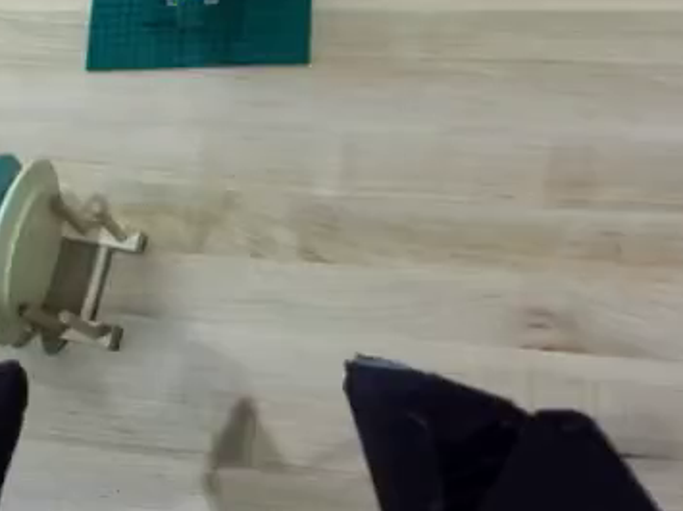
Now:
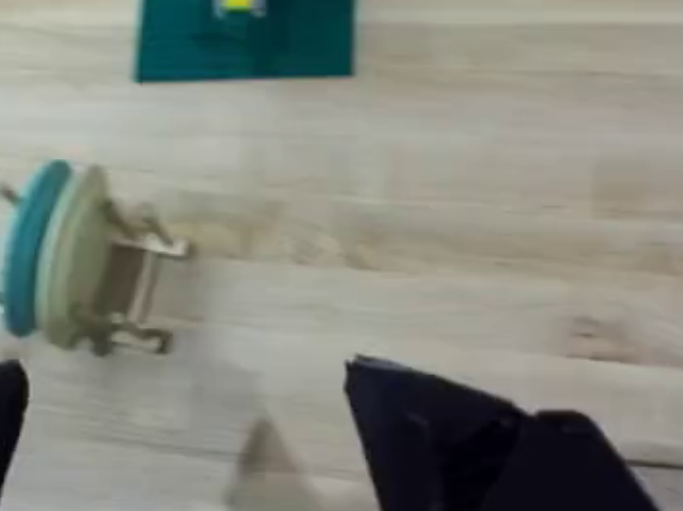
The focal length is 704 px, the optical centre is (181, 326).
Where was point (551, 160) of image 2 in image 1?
[505, 150]
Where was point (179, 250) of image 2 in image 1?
[132, 244]
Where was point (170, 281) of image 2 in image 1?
[122, 276]
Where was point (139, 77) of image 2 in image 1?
[91, 66]
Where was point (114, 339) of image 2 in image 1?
[66, 336]
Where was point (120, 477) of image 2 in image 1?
[75, 477]
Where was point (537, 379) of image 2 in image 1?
[492, 370]
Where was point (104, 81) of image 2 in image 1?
[56, 70]
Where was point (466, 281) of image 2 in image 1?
[422, 273]
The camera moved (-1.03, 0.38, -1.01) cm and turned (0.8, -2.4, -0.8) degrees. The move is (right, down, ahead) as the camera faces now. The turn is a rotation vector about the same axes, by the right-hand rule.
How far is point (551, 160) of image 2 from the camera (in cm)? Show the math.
In image 1: (505, 150)
Lens distortion: small
Corrected for the turn = (505, 150) rotated by (-0.8, 2.4, 0.8) degrees = (543, 162)
Shift in x = 543 - 551 = -8 px, too small to triangulate
Depth ≈ 45.6 cm
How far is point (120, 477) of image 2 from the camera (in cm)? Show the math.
In image 1: (75, 477)
Lens distortion: small
Corrected for the turn = (75, 477) rotated by (-0.8, 2.4, 0.8) degrees = (103, 485)
Shift in x = 103 - 120 = -17 px
Pixels from centre = 103 - 181 = -78 px
Depth = (focal length × move right - pixels from centre × move ahead) / shift = (704 × (-1.03) - (-78) × (-1.01)) / (-17) = (-725.12 - 78.78) / (-17) = -803.9 / (-17) = 47.3 cm
